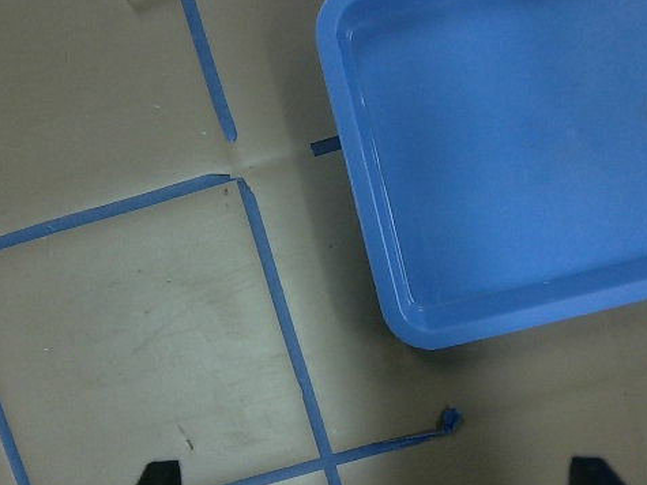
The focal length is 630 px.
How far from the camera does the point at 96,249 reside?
0.482 metres

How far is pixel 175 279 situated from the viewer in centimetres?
48.5

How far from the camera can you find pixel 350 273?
0.483 metres

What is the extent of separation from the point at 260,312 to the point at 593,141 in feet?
0.920

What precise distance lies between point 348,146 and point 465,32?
0.123 meters

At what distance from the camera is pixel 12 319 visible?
490 mm

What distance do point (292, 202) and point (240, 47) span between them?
0.392 feet

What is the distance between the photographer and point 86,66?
46.4 cm

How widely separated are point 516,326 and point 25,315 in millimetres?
371

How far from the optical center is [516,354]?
0.490 metres

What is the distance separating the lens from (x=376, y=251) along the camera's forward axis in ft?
1.468

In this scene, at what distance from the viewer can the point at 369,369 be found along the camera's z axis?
1.616 ft

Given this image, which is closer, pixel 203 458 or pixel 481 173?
pixel 481 173

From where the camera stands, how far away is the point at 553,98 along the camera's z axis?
0.462 meters

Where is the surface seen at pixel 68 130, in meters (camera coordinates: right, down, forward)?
(-0.189, -0.083, 0.470)

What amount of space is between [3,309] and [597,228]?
1.501 feet

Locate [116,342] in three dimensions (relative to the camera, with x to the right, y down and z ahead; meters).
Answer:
(-0.160, 0.078, 0.492)

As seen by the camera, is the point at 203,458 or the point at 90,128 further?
the point at 203,458

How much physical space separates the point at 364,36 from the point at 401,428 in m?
0.301

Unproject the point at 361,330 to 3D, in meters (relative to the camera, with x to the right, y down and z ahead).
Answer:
(0.030, 0.068, 0.488)
